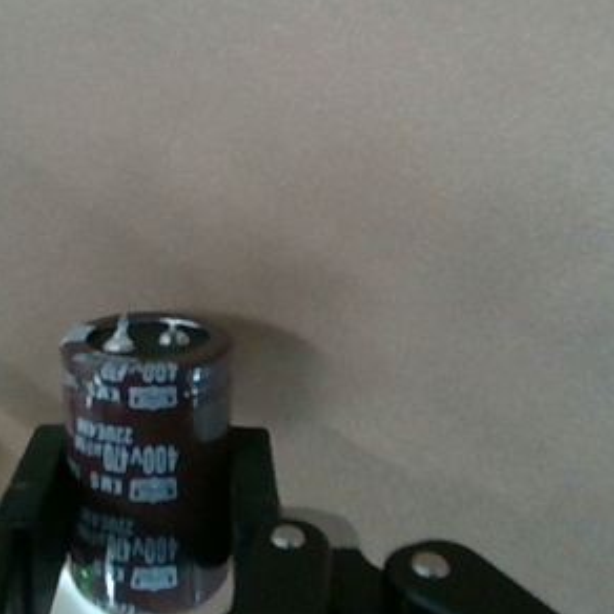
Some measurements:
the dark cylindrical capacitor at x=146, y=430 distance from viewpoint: 14 cm
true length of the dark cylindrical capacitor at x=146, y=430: 5 cm
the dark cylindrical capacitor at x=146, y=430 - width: 3 cm
